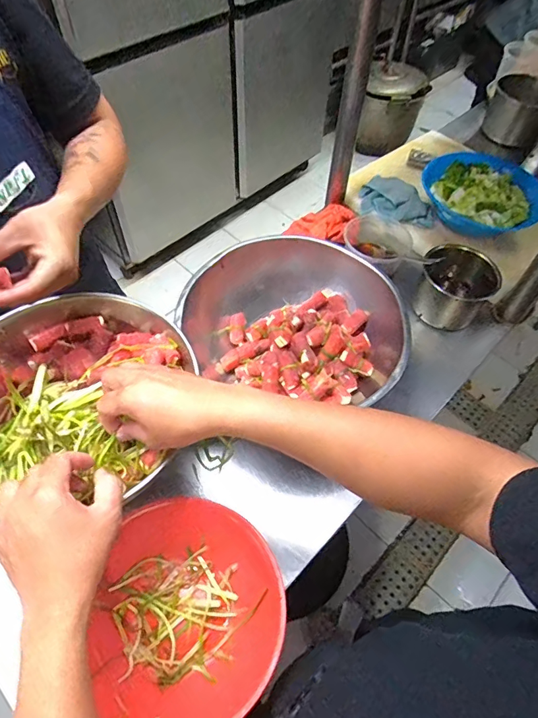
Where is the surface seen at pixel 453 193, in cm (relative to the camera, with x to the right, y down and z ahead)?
(36.7, -32.9, 89.0)

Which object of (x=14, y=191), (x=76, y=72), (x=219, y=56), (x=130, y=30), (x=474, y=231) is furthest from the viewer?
(x=219, y=56)

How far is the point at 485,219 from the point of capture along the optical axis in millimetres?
825

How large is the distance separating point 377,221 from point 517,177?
27.6 cm

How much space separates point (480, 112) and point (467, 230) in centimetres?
68.1

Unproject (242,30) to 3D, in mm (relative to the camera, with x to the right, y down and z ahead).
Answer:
(-104, -1276, 1736)

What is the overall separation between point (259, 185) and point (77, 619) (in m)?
2.121

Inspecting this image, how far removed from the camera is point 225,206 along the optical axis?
83.55 inches

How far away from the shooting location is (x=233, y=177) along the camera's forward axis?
2090 mm

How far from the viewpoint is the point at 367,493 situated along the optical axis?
1.284 ft

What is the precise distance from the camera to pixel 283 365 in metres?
0.643

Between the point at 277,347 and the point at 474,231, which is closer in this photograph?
the point at 277,347

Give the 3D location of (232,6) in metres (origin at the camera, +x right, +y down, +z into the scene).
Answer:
(-0.133, -1.277, 1.621)

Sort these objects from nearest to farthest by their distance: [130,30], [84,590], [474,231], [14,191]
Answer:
[84,590]
[14,191]
[474,231]
[130,30]

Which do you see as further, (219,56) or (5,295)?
(219,56)

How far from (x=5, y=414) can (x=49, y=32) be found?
1.589 ft

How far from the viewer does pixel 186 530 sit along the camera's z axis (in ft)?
1.779

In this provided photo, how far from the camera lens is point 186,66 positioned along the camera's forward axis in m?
1.702

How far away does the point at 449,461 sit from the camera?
0.360 metres

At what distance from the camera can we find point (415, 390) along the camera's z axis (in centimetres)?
87.0

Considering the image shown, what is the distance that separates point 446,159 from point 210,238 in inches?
62.95

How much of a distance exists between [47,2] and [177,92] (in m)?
0.640

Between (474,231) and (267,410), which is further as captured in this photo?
(474,231)
